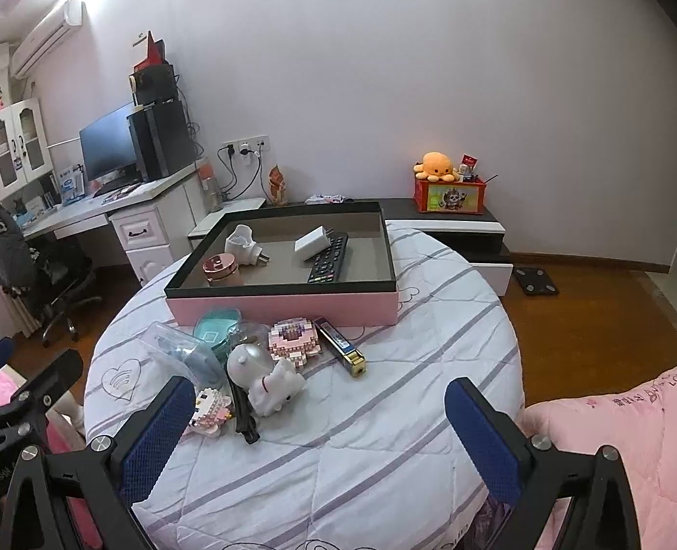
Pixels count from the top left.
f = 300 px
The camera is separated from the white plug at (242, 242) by 0.451 metres.
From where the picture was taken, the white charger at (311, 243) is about 0.435 metres away.
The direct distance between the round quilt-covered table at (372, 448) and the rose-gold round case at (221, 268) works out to 0.275 metres.
